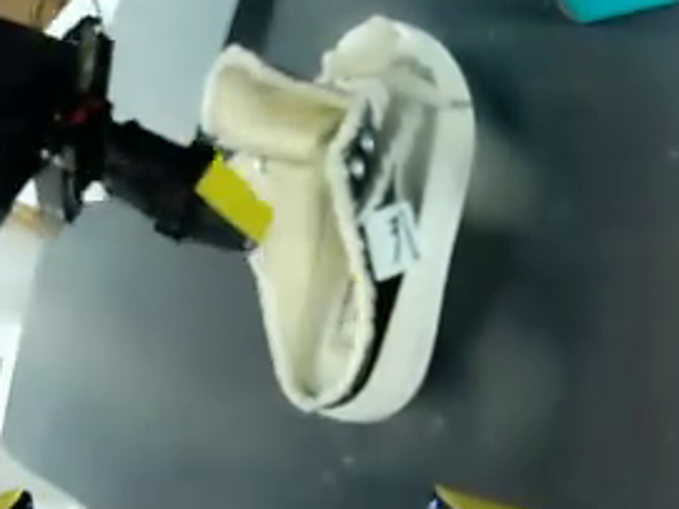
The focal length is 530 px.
(1) Compute the norm of the vector from the spot at (31, 482) to the spot at (111, 297). [inches]
Solution: Measured in 3D, the distance from the spot at (31, 482) to the spot at (111, 297) is 34.5 inches.
(2) Compute the norm of the vector from the spot at (414, 124) to the spot at (484, 317). [inches]
Solution: Measured in 3D, the distance from the spot at (414, 124) to the spot at (484, 317) is 4.4 inches.
(3) Compute the norm of the vector from the spot at (321, 437) to the spot at (103, 349). [inches]
Solution: Measured in 3D, the distance from the spot at (321, 437) to the spot at (103, 349) is 12.7 inches.
(4) From the camera's viewpoint, is the spot at (414, 124) closer in than the spot at (31, 482)? Return a boolean.
Solution: true
(5) closer to camera: the spot at (111, 297) or the spot at (321, 437)?
Solution: Comparing the spot at (111, 297) and the spot at (321, 437), the smaller distance from the camera belongs to the spot at (321, 437).
